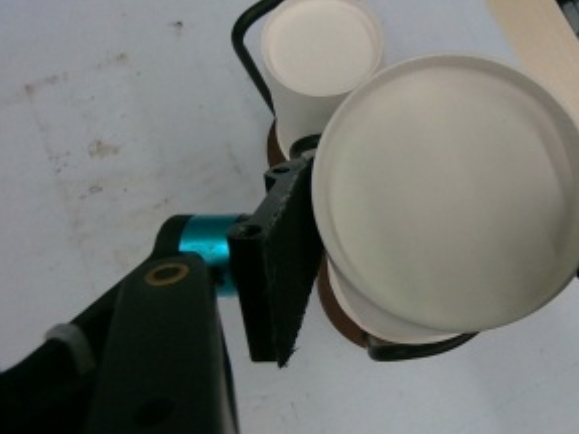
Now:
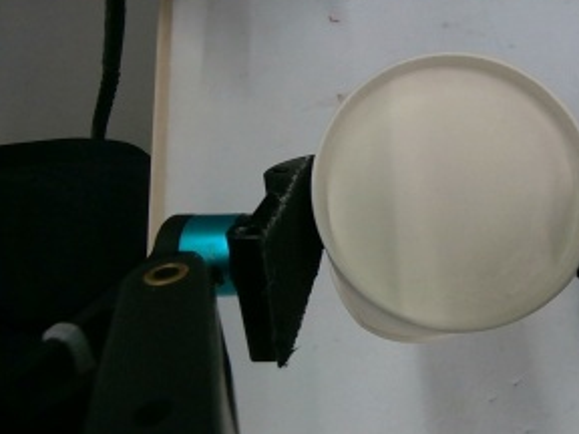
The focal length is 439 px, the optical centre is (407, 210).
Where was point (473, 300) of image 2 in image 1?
moved
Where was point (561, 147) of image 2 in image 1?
moved
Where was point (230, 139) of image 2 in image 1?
out of view
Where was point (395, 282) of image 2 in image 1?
moved
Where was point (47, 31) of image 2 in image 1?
out of view
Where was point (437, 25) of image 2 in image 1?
out of view
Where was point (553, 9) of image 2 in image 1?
out of view
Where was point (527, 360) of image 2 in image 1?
hidden
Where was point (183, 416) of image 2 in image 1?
on the gripper
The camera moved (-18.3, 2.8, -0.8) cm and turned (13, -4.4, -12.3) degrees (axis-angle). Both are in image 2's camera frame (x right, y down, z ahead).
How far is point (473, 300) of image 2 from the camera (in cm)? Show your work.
Match in image 1: it moved, so can't triangulate
Depth ≈ 9.2 cm
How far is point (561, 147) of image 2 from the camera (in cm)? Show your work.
Match in image 1: it moved, so can't triangulate
Depth ≈ 10.0 cm
